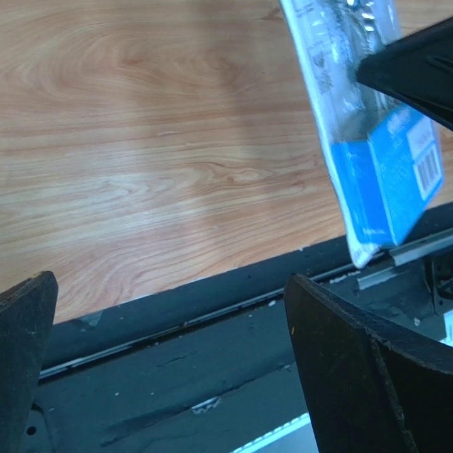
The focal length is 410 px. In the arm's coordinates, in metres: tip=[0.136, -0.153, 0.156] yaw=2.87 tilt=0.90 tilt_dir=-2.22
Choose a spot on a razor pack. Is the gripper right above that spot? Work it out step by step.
Razor pack: at (369, 141)
Spot straight below the gripper: (81, 244)
Offset right in the picture ≈ 0.116 m
Offset up in the picture ≈ 0.061 m
Picture right, in the arm's axes = (cos(yaw), sin(yaw)) = (cos(2.87), sin(2.87)) = (-0.963, 0.268)
Picture up, in the arm's axes = (-sin(yaw), cos(yaw)) = (-0.268, -0.963)
Move = offset right × picture right + offset up × picture up = 0.116 × (-0.963, 0.268) + 0.061 × (-0.268, -0.963) = (-0.128, -0.028) m
New position = tip + move = (0.136, -0.153) + (-0.128, -0.028) = (0.008, -0.181) m
Length of the move = √((-0.128)² + (-0.028)²) = 0.131 m
Lined up (within 0.02 m)? 0.131 ≥ 0.02, so no
